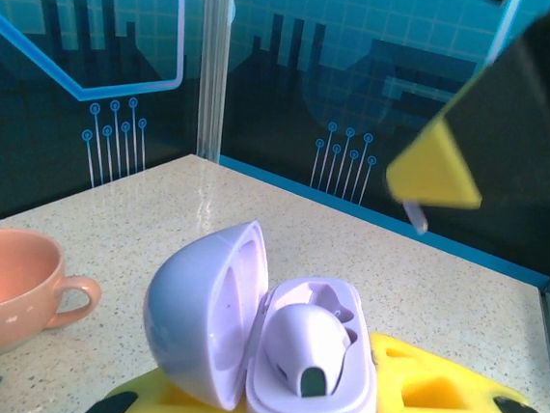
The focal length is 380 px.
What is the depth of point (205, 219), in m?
0.59
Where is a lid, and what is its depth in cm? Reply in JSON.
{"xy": [213, 284], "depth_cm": 5.6}
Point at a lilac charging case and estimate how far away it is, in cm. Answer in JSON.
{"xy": [208, 306], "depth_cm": 5.3}
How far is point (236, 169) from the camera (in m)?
0.83
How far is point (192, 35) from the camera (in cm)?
70.3
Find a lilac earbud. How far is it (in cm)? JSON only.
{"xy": [305, 340], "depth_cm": 5.5}
